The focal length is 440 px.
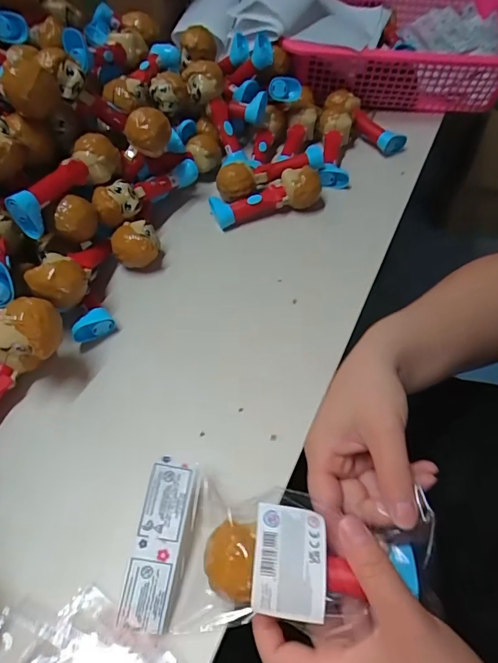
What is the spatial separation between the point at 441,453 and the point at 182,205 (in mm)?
387

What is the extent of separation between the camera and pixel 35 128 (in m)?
0.396

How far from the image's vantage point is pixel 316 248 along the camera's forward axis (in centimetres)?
48.9

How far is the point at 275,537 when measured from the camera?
25.4 cm

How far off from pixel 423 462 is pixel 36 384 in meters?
0.310

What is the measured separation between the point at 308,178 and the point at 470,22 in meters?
0.502

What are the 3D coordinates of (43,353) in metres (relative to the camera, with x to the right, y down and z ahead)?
(-0.153, 0.017, 0.325)

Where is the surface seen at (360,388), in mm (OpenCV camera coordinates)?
(80, 41, 314)

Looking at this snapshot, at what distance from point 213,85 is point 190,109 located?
0.149 feet

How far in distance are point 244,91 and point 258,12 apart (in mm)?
92

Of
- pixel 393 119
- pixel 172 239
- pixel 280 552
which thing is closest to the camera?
pixel 280 552

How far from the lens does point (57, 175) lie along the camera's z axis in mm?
407

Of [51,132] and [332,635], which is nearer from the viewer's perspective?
[332,635]

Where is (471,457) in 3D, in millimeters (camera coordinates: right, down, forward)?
(209, 119, 410)

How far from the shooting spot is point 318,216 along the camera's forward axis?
0.508 metres

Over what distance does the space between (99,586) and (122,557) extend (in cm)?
2.1

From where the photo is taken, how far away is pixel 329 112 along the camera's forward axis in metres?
0.567

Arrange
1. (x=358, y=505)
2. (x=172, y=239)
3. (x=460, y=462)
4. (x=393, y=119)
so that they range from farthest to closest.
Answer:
1. (x=393, y=119)
2. (x=172, y=239)
3. (x=460, y=462)
4. (x=358, y=505)

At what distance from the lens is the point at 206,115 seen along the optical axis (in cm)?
53.1

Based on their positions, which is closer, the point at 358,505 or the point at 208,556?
the point at 208,556

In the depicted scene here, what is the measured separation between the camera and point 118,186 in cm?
42.8

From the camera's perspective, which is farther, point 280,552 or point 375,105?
point 375,105

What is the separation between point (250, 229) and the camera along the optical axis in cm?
49.0
